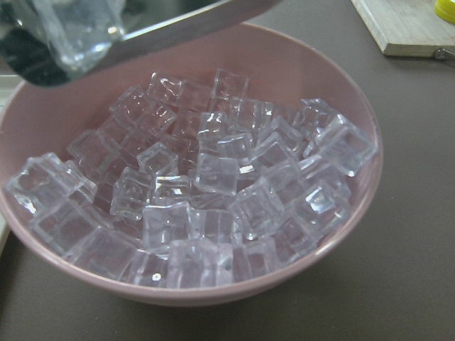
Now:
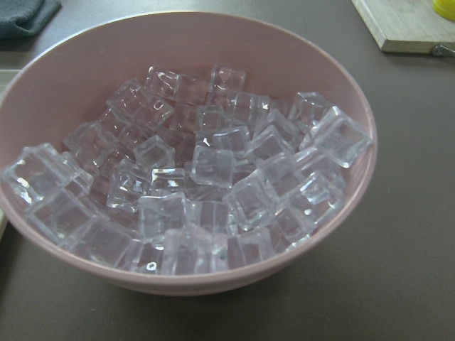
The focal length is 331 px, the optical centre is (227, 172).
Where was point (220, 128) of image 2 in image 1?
[223, 135]
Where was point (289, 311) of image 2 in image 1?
[294, 319]
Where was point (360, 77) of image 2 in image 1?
[363, 81]
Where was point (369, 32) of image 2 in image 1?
[371, 35]
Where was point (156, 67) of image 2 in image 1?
[158, 73]
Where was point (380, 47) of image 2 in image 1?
[382, 51]
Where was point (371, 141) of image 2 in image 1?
[376, 150]
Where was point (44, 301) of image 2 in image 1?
[47, 310]
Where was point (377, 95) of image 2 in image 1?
[379, 99]
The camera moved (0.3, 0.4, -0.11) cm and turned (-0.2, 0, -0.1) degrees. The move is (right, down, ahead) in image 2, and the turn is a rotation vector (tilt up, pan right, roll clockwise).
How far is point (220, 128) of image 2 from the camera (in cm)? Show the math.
Match in image 1: (223, 135)
Lens distortion: small
With the camera's turn undone = (223, 135) rotated by (0.2, 0, 0.1) degrees = (223, 134)
Shift in y = 134 - 128 = 6 px, too small to triangulate
Depth by eye ≈ 23.8 cm
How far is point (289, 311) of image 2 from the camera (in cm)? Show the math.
Match in image 1: (294, 319)
Lens distortion: small
With the camera's turn undone = (294, 319) rotated by (0.2, 0, 0.1) degrees = (294, 318)
Shift in y = 318 - 311 = 7 px, too small to triangulate
Depth by eye ≈ 20.8 cm
